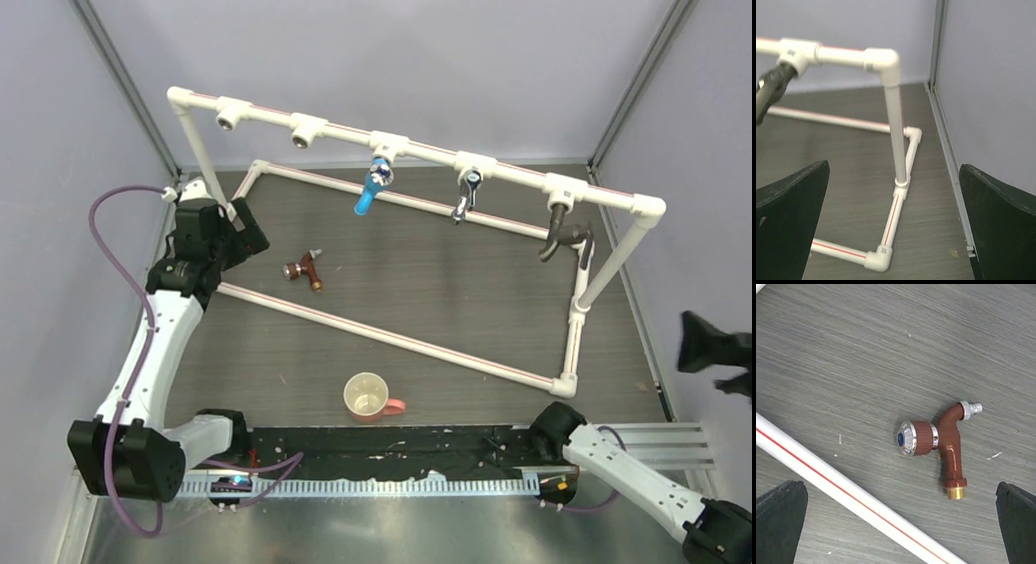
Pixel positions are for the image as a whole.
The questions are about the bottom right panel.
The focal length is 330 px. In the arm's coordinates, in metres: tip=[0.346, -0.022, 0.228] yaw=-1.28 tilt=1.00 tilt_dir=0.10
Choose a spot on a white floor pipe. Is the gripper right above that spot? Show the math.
White floor pipe: pixel (848, 497)
Where the gripper would land: (848, 484)
Error right in the image ≈ 0.001 m
Error up in the image ≈ -0.013 m
Image right, in the arm's axes = (cos(yaw), sin(yaw)) = (cos(-1.28), sin(-1.28)) = (0.287, -0.958)
Image up, in the arm's axes = (-sin(yaw), cos(yaw)) = (0.958, 0.287)
Move = error right × image right + error up × image up = 0.001 × (0.287, -0.958) + (-0.013) × (0.958, 0.287) = (-0.012, -0.005) m
Target = tip + move = (0.346, -0.022) + (-0.012, -0.005) = (0.334, -0.027) m
Distance to move = √((-0.012)² + (-0.005)²) = 0.013 m
Lined up (within 0.02 m)? 0.013 < 0.02, so yes
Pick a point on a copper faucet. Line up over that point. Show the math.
Copper faucet: pixel (945, 442)
Where the gripper would land: (848, 484)
Error right in the image ≈ 0.103 m
Error up in the image ≈ 0.045 m
Image right, in the arm's axes = (cos(yaw), sin(yaw)) = (cos(-1.28), sin(-1.28)) = (0.287, -0.958)
Image up, in the arm's axes = (-sin(yaw), cos(yaw)) = (0.958, 0.287)
Move = error right × image right + error up × image up = 0.103 × (0.287, -0.958) + 0.045 × (0.958, 0.287) = (0.073, -0.086) m
Target = tip + move = (0.346, -0.022) + (0.073, -0.086) = (0.419, -0.108) m
Distance to move = √(0.073² + (-0.086)²) = 0.113 m
Lined up already (within 0.02 m)? 0.113 ≥ 0.02, so no
